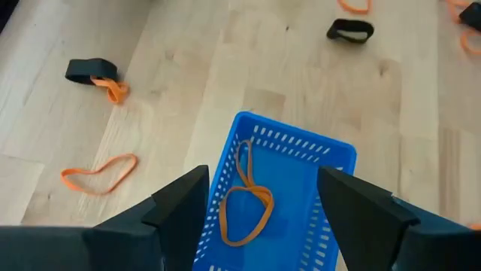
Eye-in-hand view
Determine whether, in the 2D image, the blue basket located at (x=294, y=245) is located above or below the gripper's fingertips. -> below
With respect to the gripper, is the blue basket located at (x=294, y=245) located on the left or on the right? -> right
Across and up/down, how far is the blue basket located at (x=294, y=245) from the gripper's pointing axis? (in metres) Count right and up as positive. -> [0.042, -0.129]
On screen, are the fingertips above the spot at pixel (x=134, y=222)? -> yes
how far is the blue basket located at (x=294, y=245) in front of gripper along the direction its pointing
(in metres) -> 0.096
